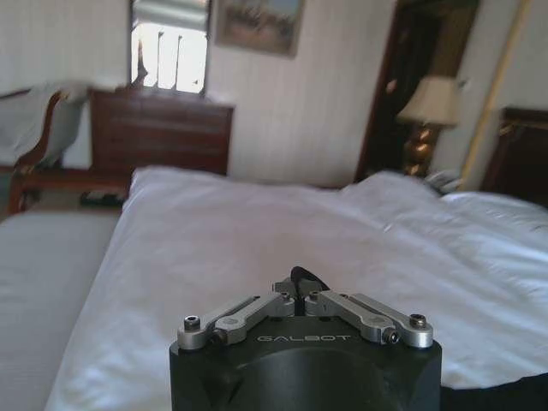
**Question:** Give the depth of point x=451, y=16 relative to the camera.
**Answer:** I'd say 2.50 meters.

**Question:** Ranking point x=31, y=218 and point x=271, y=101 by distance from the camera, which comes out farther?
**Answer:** Point x=271, y=101 is the farther one.

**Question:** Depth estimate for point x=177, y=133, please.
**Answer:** I'd estimate 2.79 meters.

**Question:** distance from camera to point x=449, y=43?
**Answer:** It's about 2.51 meters away.

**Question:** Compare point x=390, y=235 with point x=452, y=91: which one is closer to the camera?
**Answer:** Point x=390, y=235 is the nearer one.

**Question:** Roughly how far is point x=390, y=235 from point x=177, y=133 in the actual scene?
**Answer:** Close to 2.10 meters.

